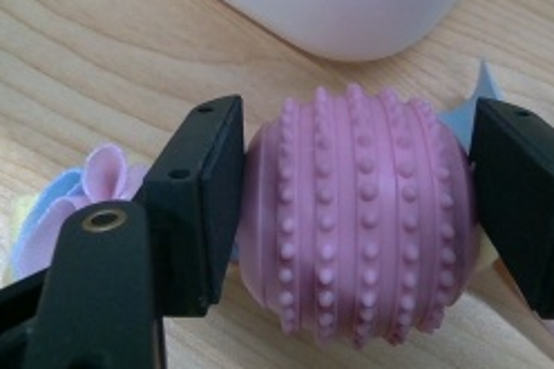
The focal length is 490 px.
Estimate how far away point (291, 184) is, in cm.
8.2
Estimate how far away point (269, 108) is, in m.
0.154
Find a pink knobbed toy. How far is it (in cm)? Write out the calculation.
Position in the image: (356, 235)
Edge pixels: (244, 202), (477, 230)
Size in pixels = √((477 - 244)² + (230 - 202)²) = 235 px
Actual size ≈ 4.1 cm
Depth = focal length × actual size / size in pixels = 490 × 4.1 / 235 = 8.5 cm
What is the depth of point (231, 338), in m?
0.129
